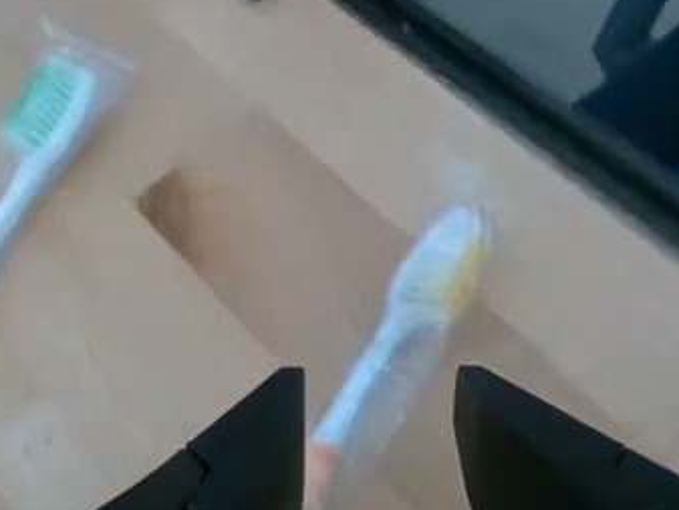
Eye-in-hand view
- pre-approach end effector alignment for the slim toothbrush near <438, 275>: 1.9 centimetres right, then 0.2 centimetres up
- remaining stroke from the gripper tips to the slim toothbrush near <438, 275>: 5.1 centimetres
